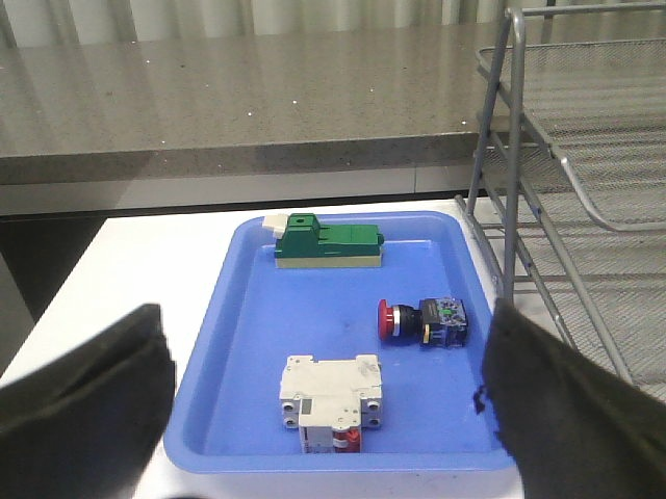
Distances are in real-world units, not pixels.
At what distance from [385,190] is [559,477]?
605 mm

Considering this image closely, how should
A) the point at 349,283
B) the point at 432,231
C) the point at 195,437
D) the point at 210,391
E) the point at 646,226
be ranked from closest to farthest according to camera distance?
the point at 646,226 < the point at 195,437 < the point at 210,391 < the point at 349,283 < the point at 432,231

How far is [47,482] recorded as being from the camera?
6.8 cm

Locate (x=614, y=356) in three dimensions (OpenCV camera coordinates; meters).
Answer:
(0.170, 0.079, 0.312)

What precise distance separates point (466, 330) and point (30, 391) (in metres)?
0.415

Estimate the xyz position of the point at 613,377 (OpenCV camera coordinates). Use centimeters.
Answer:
(4.2, 2.3, 7.8)

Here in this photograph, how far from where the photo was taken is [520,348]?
0.095 meters

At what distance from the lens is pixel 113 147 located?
0.648 meters

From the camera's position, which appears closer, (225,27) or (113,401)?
(113,401)

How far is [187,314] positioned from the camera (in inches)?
20.33

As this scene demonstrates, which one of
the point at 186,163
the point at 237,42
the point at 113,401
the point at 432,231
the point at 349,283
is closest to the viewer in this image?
the point at 113,401

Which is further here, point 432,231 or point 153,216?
point 153,216

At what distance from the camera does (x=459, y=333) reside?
1.467ft

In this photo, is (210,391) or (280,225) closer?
(210,391)

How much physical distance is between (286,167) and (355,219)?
126 millimetres

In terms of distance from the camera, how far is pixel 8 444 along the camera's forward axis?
0.060 meters

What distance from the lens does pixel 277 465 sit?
341mm

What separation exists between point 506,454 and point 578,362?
0.296m

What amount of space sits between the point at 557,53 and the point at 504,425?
0.593m

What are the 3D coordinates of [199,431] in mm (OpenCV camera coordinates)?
(-101, 155, 386)

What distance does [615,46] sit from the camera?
1.960 feet

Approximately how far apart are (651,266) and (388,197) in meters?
0.309

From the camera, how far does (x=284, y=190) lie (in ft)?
2.226
